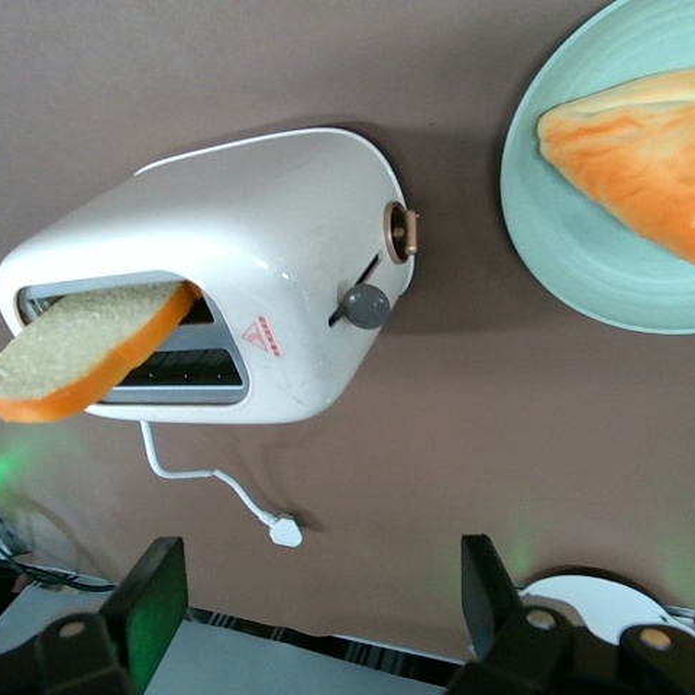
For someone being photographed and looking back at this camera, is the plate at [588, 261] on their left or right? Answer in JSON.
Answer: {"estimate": "left"}
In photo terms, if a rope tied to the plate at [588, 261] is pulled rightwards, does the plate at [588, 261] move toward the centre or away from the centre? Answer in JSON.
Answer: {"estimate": "away from the centre"}
